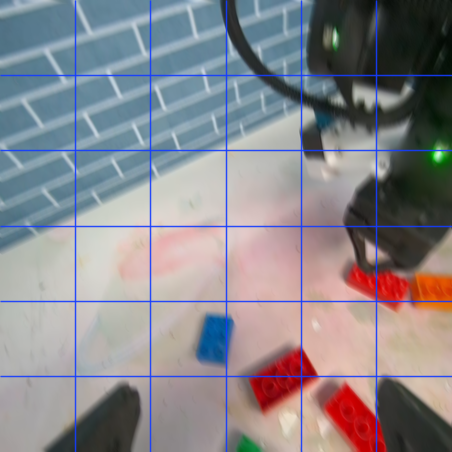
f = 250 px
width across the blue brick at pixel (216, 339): 1.4 in
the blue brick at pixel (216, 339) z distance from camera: 11.1 in
